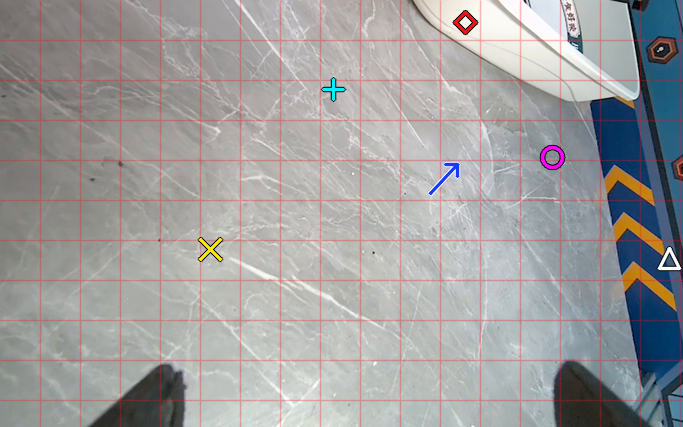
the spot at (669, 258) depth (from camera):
64.8cm
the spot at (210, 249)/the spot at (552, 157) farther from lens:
the spot at (552, 157)
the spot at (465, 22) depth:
33.0cm
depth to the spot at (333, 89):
27.8cm
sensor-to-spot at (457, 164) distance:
36.7cm
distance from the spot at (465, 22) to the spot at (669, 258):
59.7cm
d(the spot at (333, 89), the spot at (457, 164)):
15.3cm
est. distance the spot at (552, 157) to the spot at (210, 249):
47.3cm
